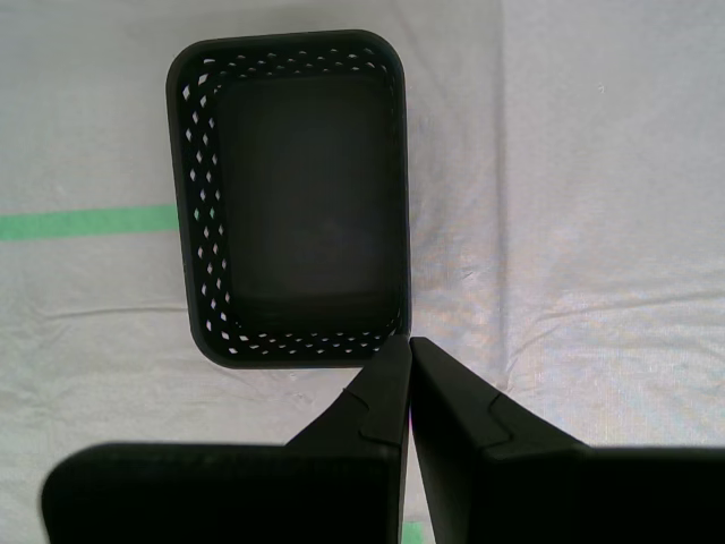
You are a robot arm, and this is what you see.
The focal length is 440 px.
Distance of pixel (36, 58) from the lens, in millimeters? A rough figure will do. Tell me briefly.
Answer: 304 millimetres or so.
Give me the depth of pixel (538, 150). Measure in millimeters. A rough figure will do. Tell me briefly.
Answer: Depth: 294 millimetres.
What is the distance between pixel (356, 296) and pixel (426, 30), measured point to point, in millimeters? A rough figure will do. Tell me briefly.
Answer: I get 184 millimetres.
